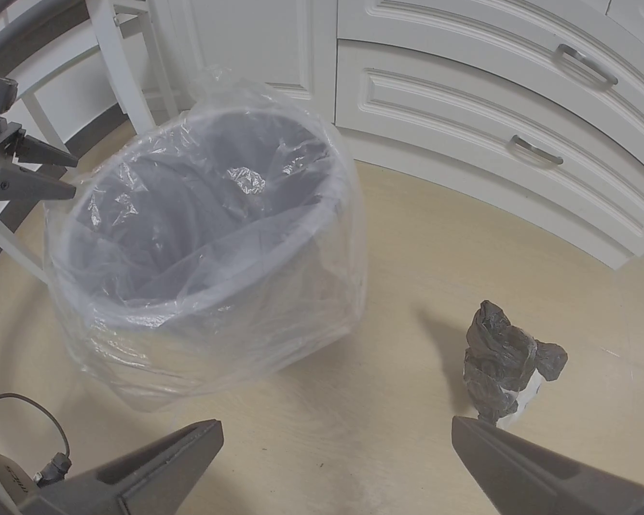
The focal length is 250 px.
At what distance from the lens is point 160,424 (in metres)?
0.261

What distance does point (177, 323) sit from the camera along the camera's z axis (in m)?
0.102

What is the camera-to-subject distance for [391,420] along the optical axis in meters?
0.270

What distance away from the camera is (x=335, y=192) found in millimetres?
143

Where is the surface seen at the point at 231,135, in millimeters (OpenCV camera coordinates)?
(-91, -126, 240)

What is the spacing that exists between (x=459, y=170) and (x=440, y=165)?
4.0 cm

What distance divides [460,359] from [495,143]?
1.296 feet

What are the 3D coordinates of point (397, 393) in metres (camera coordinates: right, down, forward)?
(0.100, 0.177, 0.290)

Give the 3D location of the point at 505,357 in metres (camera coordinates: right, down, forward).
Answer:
(0.177, 0.090, 0.192)

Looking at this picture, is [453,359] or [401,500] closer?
[401,500]

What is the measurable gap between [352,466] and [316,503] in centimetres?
6.6

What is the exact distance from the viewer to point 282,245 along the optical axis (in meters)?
0.119

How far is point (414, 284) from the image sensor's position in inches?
15.24

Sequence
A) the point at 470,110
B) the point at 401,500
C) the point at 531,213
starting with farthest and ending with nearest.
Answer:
the point at 531,213 → the point at 470,110 → the point at 401,500

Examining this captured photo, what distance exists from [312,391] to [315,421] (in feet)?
0.126

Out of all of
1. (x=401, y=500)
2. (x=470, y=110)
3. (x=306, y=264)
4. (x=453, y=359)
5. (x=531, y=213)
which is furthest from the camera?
(x=531, y=213)

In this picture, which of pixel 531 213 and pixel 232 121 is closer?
pixel 232 121

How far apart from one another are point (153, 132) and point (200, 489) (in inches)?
16.20

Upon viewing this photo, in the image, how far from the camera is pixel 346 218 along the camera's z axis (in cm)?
14.8

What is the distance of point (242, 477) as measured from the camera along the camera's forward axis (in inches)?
8.98

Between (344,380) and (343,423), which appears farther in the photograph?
(344,380)

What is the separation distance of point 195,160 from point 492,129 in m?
0.478

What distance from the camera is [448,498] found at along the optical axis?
202 mm
